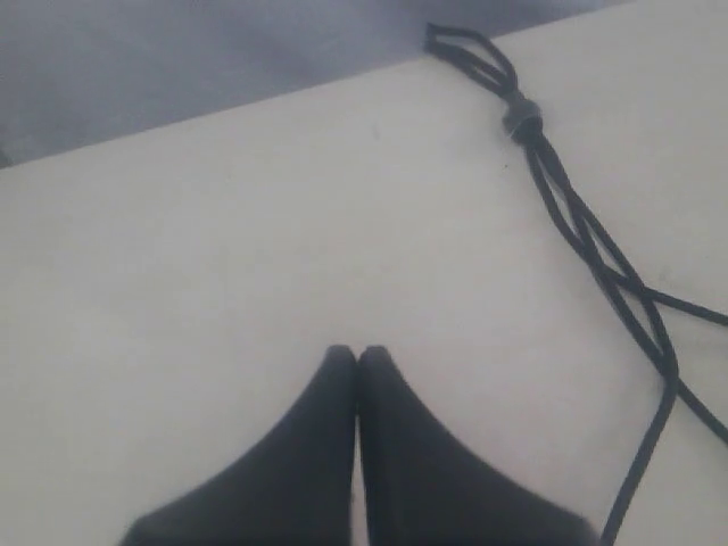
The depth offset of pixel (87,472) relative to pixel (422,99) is -14.5 cm.
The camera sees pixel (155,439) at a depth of 35.4 cm.
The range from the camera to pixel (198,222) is 44.5 cm.
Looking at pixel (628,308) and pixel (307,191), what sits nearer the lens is pixel (628,308).
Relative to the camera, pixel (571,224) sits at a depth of 40.5 cm.
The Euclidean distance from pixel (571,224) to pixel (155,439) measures 31.6 cm.
